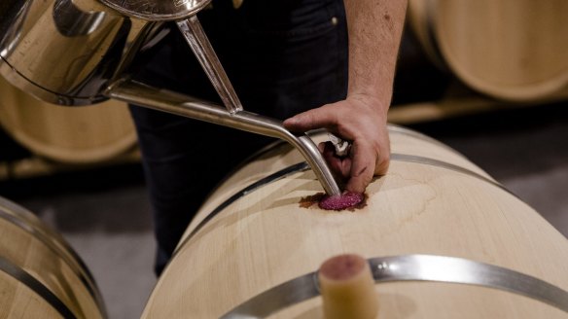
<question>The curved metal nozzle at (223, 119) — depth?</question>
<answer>Approx. 1.36 meters</answer>
